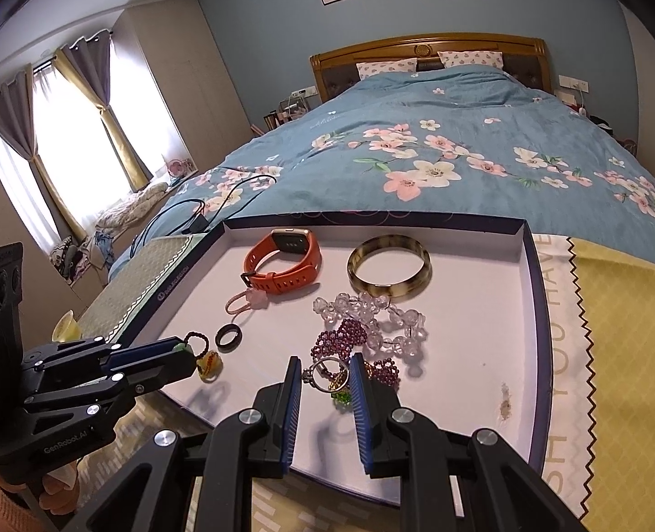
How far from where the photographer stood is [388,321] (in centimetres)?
16.7

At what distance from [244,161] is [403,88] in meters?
1.03

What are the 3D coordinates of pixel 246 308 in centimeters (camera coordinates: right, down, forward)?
(-6.5, 3.4, 21.7)

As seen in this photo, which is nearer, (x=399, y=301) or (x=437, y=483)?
(x=437, y=483)

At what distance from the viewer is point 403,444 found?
66 millimetres

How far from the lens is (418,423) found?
70 mm

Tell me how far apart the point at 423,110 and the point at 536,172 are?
0.53 metres

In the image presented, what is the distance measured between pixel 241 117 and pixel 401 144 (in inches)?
100.44

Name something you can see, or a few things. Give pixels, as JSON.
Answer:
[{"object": "silver ring", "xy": [324, 372]}]

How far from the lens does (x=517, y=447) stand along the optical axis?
0.09 metres

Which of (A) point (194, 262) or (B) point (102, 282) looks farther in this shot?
(B) point (102, 282)

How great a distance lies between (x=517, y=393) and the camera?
10.9cm

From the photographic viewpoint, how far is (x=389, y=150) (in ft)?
1.74

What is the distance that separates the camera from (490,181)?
406 mm

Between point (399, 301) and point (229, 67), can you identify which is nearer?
point (399, 301)

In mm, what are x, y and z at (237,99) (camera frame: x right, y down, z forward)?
(-902, -1741, 2409)

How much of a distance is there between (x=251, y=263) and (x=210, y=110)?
2.65 meters

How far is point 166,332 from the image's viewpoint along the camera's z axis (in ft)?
0.74
